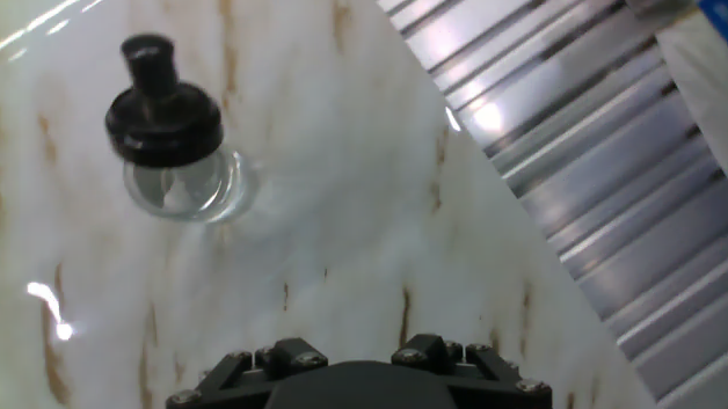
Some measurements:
So how far is the spot at [173, 275] from the spot at [140, 313], in cm? 3.8 cm.
Say the depth of the spot at [321, 340]. Answer in cm. 41.7 cm.
camera to the spot at [140, 313] distance pls
Answer in cm. 41.5 cm.
